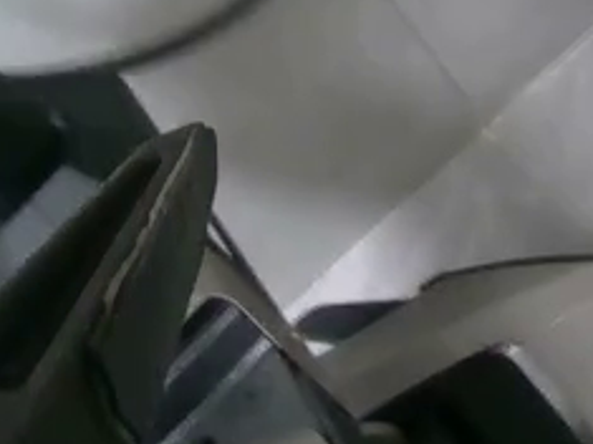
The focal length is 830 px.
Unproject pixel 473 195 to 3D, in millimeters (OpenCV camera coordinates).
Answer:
(210, -31, 965)

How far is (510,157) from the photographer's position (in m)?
0.940

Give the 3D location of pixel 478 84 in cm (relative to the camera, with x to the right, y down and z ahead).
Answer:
(20.5, -15.6, 90.9)

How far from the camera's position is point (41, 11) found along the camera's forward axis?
2.283 ft

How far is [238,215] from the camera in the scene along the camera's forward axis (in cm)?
90.6

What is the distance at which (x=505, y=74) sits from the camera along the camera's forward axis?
0.916 meters

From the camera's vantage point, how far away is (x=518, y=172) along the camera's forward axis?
926mm

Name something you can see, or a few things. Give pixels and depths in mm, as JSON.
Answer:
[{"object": "floor", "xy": [430, 92], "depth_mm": 893}]

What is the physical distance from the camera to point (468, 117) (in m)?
0.936

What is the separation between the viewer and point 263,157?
2.844 ft

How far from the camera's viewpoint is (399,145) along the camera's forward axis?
0.925 m
